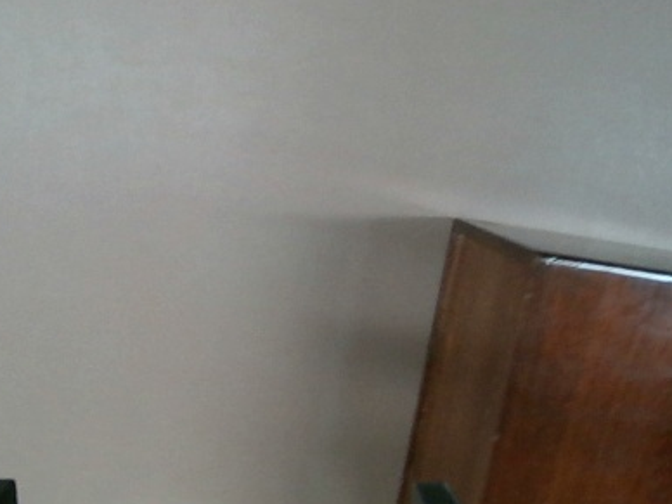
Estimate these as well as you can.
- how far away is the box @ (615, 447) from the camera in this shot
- 41.6 cm
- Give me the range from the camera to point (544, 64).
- 59.4 cm
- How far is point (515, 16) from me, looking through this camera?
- 58.7 cm
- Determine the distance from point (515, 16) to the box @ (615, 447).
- 35.8 cm
